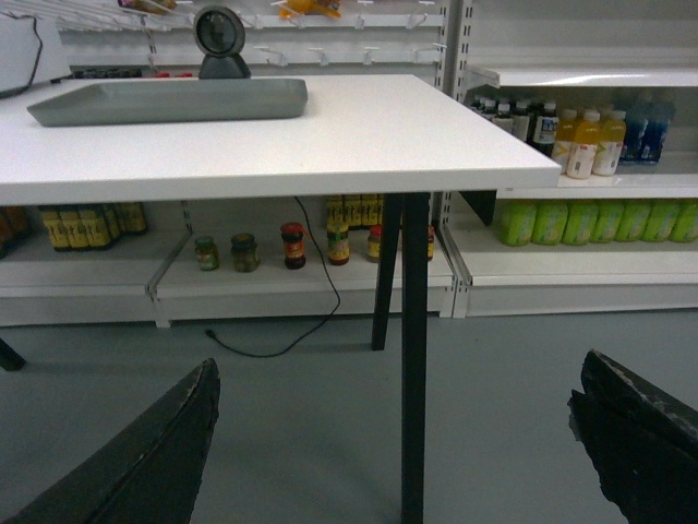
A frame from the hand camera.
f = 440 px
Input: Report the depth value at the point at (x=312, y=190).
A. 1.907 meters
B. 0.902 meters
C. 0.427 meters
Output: C
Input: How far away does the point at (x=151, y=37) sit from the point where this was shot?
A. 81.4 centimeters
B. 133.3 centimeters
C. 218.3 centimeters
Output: B
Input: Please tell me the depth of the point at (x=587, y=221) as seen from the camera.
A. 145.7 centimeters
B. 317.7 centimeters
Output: A
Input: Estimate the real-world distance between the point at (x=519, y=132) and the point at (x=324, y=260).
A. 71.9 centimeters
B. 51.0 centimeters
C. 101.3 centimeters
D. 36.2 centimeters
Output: A
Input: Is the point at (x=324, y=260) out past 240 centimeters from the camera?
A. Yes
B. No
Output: B
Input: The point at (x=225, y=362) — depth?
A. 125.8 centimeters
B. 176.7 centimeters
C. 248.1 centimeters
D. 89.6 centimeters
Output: A
